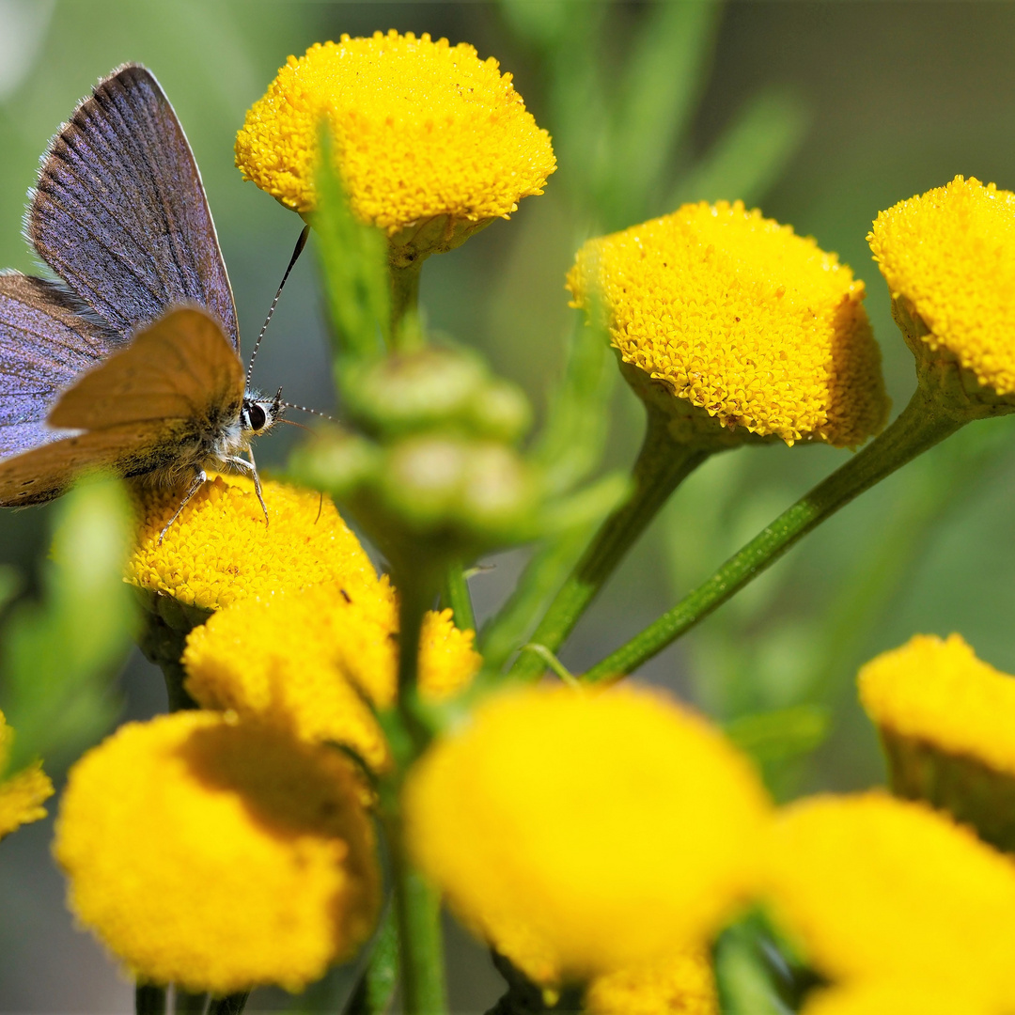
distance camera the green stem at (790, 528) Close to 66 millimetres.
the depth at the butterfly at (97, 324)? The depth is 80 millimetres.
